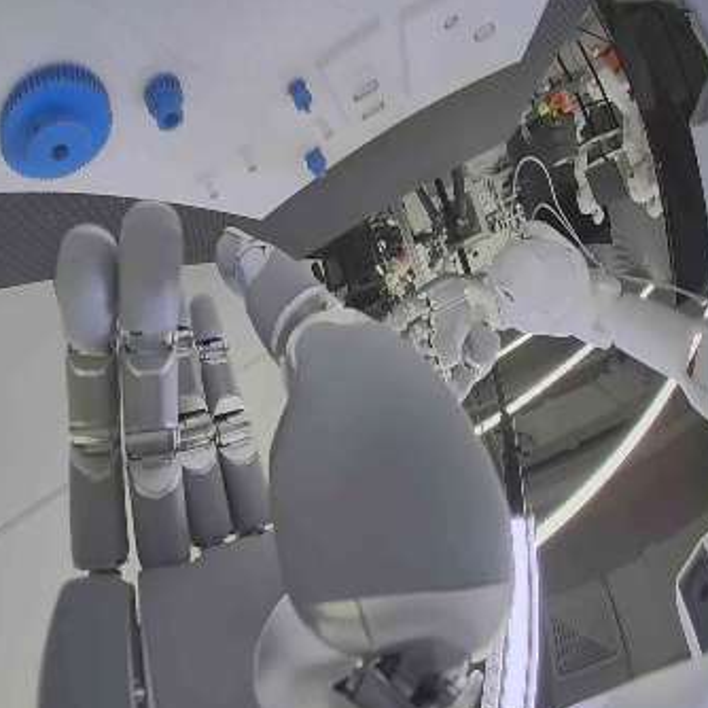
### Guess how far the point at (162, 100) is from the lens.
~4.4 inches

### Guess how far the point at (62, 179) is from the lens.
~4.3 inches

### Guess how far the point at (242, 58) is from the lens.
~5.3 inches

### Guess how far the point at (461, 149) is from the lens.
~20.7 inches

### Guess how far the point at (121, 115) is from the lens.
~4.3 inches

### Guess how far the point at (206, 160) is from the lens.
~8.0 inches

